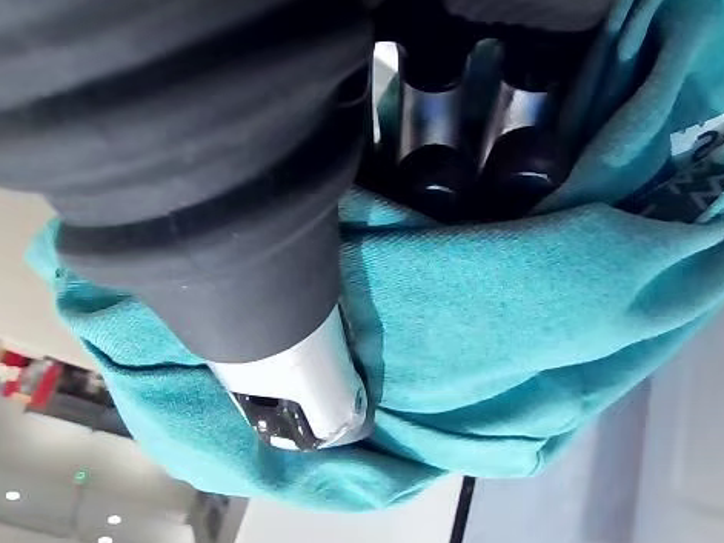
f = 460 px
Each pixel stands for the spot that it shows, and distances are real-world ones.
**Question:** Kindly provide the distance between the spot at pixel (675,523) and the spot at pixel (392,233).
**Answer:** About 34.8 cm

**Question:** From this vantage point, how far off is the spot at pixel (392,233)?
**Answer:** About 7.8 cm

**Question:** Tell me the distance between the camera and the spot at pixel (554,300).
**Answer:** About 7.7 cm

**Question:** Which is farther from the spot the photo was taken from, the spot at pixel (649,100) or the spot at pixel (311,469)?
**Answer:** The spot at pixel (311,469)

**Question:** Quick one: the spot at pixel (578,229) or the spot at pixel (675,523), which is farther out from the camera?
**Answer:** The spot at pixel (675,523)

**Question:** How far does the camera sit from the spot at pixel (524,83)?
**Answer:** About 7.4 cm

